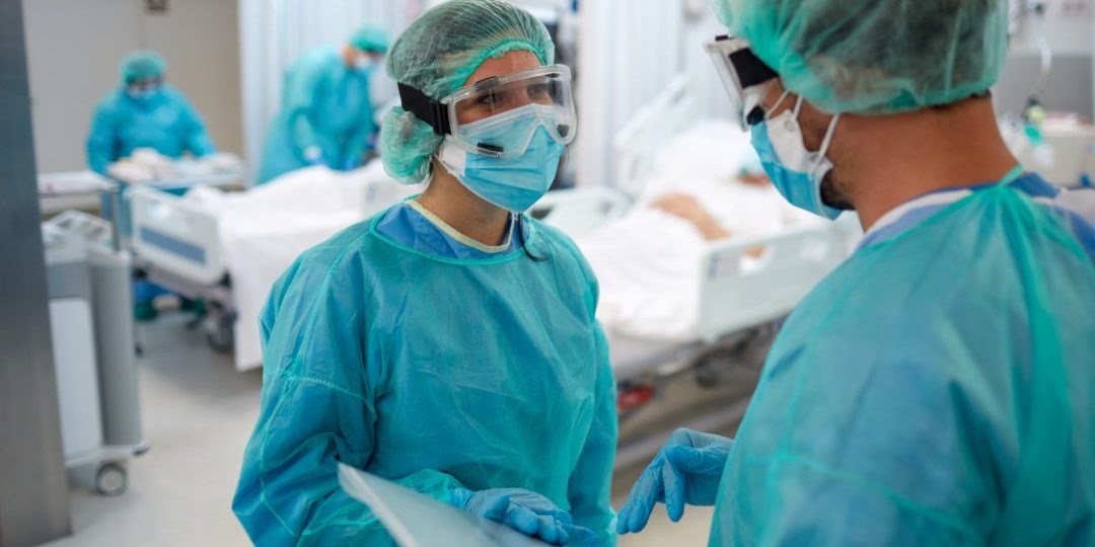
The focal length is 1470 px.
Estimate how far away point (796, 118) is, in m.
1.53
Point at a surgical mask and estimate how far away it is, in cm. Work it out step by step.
Position in the image: (794, 160)
Opposite edges: (774, 106), (825, 218)
Apparent size = √((825 - 774)² + (218 - 106)²) = 123 px
True size ≈ 13.0 cm
Distance = focal length × true size / apparent size = 1470 × 13.0 / 123 = 155.4 cm
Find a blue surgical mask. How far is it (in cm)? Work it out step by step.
Position in the image: (507, 171)
Opposite edges: (445, 167), (558, 167)
Apparent size = 558 - 445 = 113 px
True size ≈ 14.8 cm
Distance = focal length × true size / apparent size = 1470 × 14.8 / 113 = 192.5 cm
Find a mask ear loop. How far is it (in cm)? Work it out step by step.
Position in the image: (824, 145)
Opposite edges: (811, 176), (837, 113)
Apparent size = √((837 - 811)² + (176 - 113)²) = 68 px
True size ≈ 6.9 cm
Distance = focal length × true size / apparent size = 1470 × 6.9 / 68 = 149.2 cm
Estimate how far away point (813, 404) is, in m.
1.39
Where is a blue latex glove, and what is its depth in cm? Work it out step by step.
Position in the image: (676, 478)
Opposite edges: (616, 530), (726, 438)
Apparent size = √((726 - 616)² + (530 - 438)²) = 143 px
True size ≈ 16.9 cm
Distance = focal length × true size / apparent size = 1470 × 16.9 / 143 = 173.7 cm
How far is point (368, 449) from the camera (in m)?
1.82
